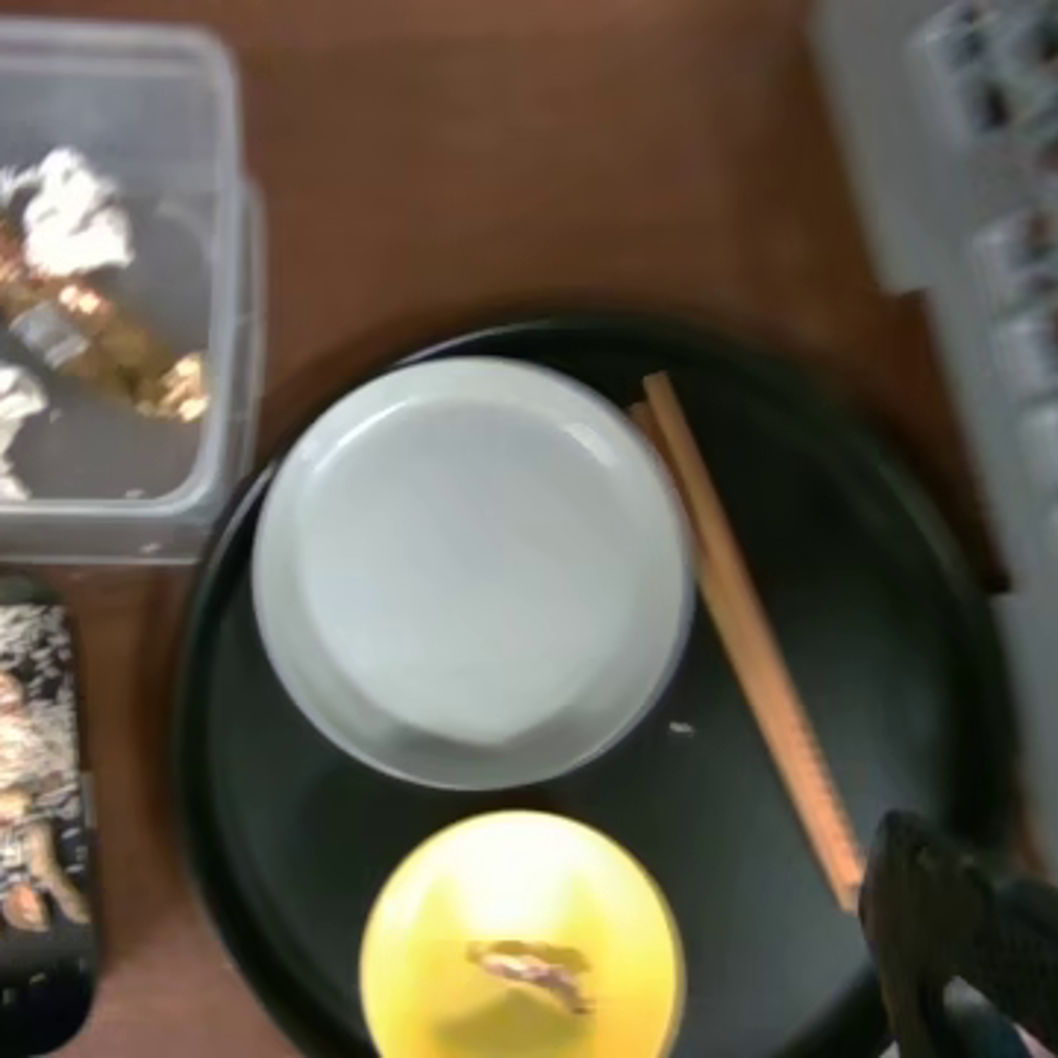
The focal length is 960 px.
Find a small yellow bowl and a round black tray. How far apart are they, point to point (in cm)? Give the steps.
Small yellow bowl: pixel (521, 953), depth ≈ 40.2 cm
Round black tray: pixel (307, 824), depth ≈ 41.2 cm
Gap across the image ≈ 10.5 cm
Depth gap = 41.2 - 40.2 = 1.0 cm
Total distance = √(gap across the image² + depth gap²) = √(10.5² + 1.0²) = 10.5 cm
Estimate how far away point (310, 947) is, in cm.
40.5
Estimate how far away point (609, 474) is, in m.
0.43
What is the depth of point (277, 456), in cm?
41.5
